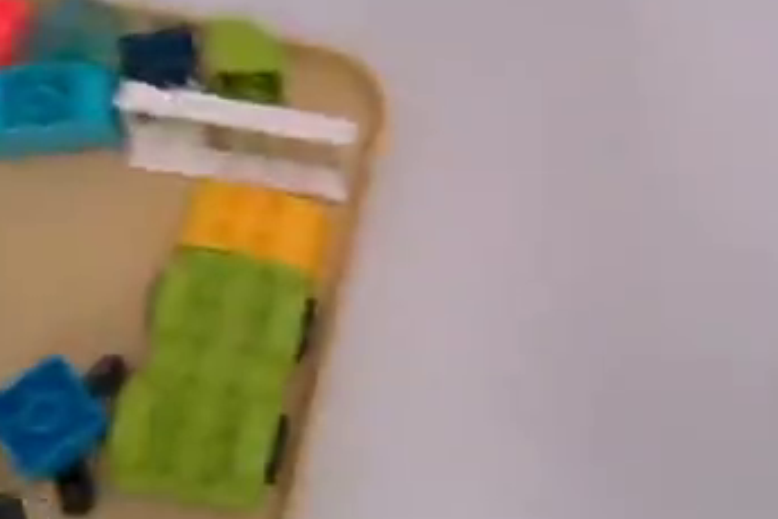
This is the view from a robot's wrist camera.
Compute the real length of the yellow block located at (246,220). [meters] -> 0.059
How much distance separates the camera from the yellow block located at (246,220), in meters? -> 0.365
